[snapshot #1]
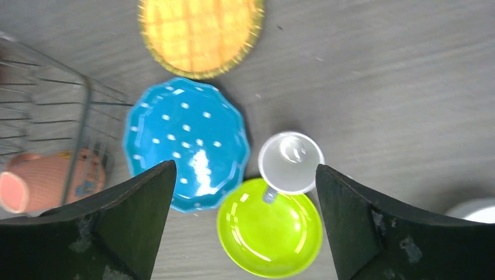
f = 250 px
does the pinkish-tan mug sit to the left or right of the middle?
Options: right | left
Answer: left
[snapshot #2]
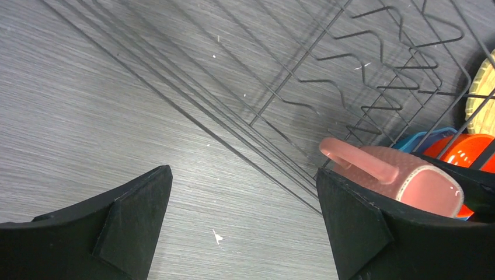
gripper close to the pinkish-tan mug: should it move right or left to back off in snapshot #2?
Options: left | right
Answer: left
